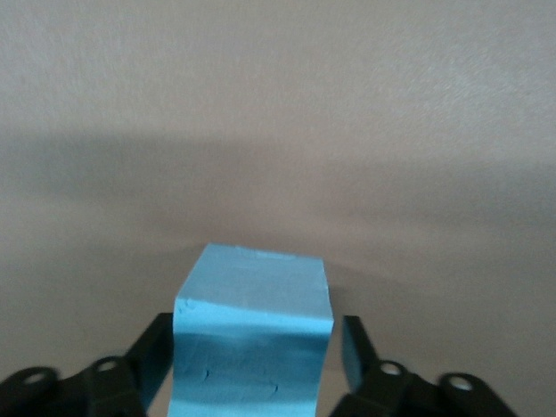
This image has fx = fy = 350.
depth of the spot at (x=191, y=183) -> The camera is 16.0 centimeters from the spot at (x=191, y=183).
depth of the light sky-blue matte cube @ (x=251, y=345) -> The camera is 12.7 centimeters from the light sky-blue matte cube @ (x=251, y=345).
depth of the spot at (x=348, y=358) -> The camera is 14.2 centimeters from the spot at (x=348, y=358).
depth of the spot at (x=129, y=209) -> The camera is 16.3 centimeters from the spot at (x=129, y=209).
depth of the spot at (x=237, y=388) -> The camera is 13.2 centimeters from the spot at (x=237, y=388).
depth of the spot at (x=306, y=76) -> The camera is 14.9 centimeters from the spot at (x=306, y=76).
